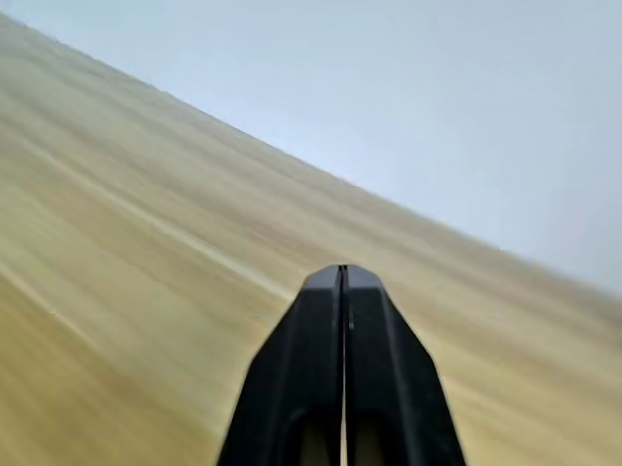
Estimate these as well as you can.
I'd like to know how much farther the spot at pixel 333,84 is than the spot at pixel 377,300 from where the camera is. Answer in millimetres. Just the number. 421
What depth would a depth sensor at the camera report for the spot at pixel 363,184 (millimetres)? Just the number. 546
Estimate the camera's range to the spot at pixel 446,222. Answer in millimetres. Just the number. 527
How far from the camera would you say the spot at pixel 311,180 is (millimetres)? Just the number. 522
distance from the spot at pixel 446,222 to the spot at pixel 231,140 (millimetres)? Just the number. 406
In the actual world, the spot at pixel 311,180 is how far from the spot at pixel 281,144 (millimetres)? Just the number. 103
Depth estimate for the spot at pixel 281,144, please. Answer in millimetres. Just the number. 567
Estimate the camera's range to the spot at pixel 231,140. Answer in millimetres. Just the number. 545
